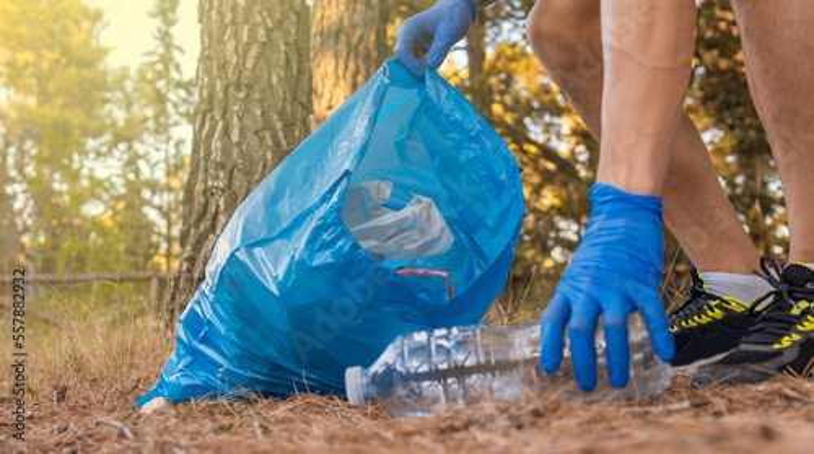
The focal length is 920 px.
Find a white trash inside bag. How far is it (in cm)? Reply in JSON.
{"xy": [394, 225], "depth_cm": 105.7}
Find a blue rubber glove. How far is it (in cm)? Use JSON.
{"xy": [609, 287], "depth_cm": 80.1}
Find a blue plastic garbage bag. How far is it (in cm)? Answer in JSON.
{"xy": [324, 274], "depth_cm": 89.4}
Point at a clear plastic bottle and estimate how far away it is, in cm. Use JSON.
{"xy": [489, 368], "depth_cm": 91.4}
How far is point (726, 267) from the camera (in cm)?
104.3
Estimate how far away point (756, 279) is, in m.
1.029
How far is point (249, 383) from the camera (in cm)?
97.5
